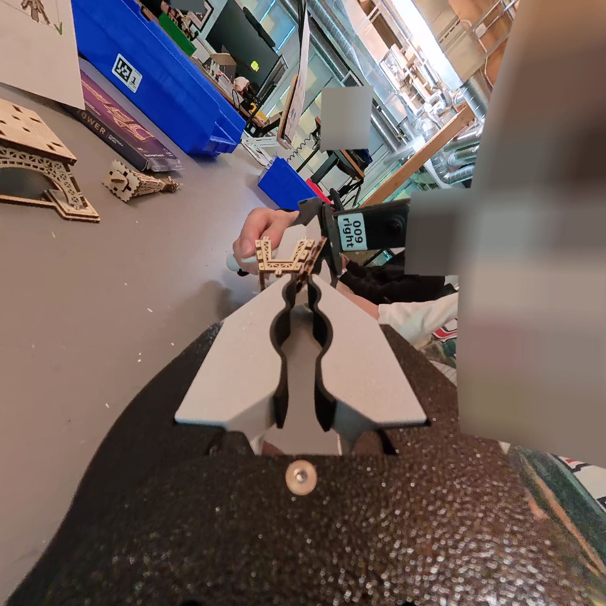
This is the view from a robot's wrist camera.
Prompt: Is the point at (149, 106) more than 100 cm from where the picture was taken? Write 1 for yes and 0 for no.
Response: 0

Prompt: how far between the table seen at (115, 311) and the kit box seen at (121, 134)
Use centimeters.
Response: Around 25 cm.

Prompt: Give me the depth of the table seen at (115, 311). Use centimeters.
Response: Around 16 cm.

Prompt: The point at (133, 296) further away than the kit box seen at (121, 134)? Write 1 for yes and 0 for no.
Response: 0

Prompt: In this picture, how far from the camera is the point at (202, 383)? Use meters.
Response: Around 0.07 m.

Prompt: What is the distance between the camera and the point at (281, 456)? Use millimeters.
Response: Around 54 mm.

